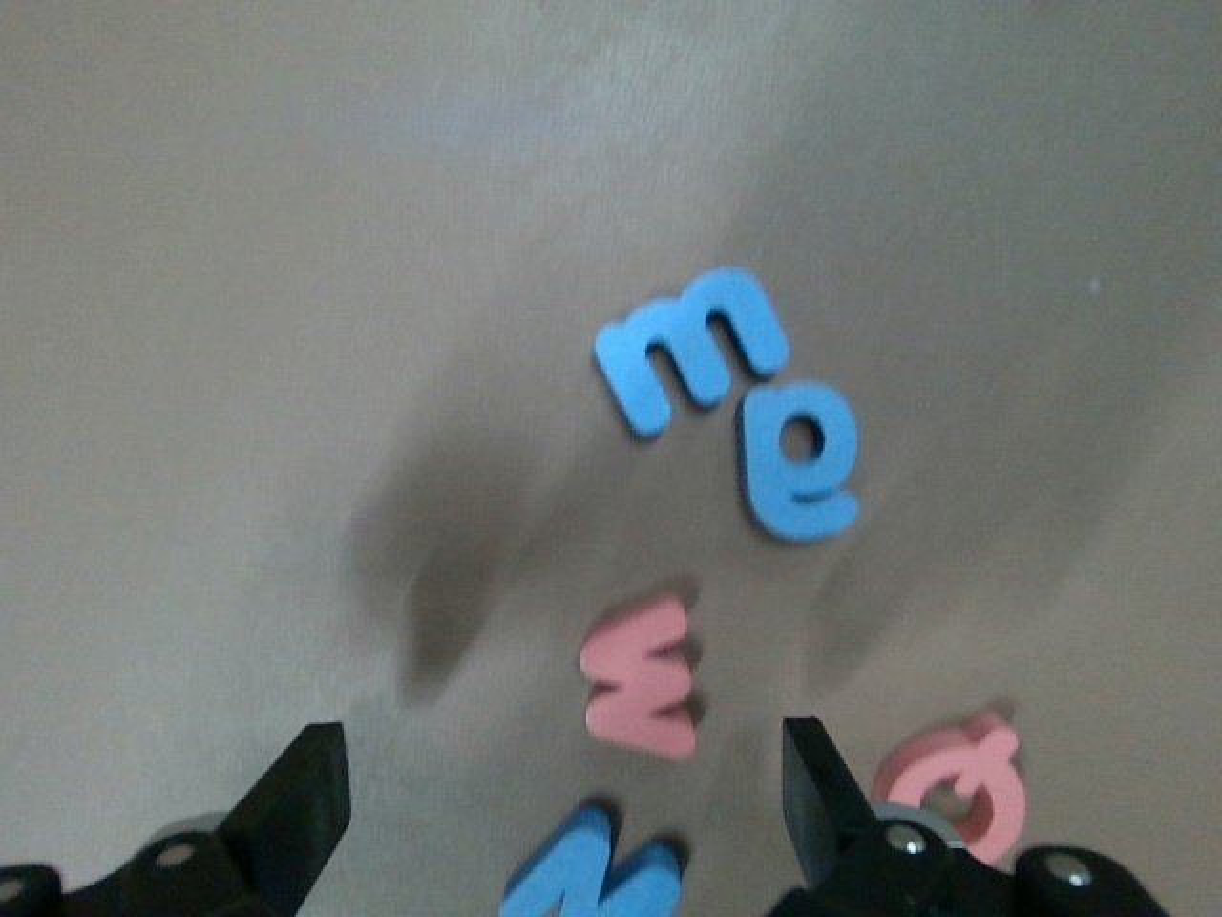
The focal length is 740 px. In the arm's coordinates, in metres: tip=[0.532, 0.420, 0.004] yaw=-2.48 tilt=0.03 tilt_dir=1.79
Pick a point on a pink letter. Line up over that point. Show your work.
Pink letter: pixel (644, 673)
Spot straight below the gripper: (569, 707)
Offset right in the image ≈ 0.018 m
Offset up in the image ≈ 0.010 m
Image right, in the arm's axes = (cos(yaw), sin(yaw)) = (cos(-2.48), sin(-2.48)) = (-0.789, -0.614)
Image up, in the arm's axes = (-sin(yaw), cos(yaw)) = (0.614, -0.789)
Move = offset right × image right + offset up × image up = 0.018 × (-0.789, -0.614) + 0.010 × (0.614, -0.789) = (-0.008, -0.019) m
Target = tip + move = (0.532, 0.420) + (-0.008, -0.019) = (0.524, 0.401) m
Length of the move = √((-0.008)² + (-0.019)²) = 0.021 m
Lined up before the move (within 0.02 m)? 0.021 ≥ 0.02, so no
